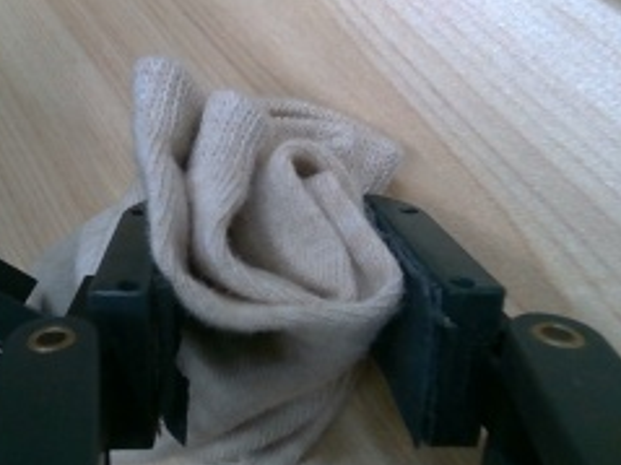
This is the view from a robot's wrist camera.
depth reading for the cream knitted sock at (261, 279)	0.078 m
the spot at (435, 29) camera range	0.121 m
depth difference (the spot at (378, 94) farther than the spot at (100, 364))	0.063 m
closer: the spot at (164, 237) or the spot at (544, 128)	the spot at (164, 237)
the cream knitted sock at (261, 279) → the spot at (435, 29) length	0.073 m
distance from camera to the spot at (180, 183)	0.082 m
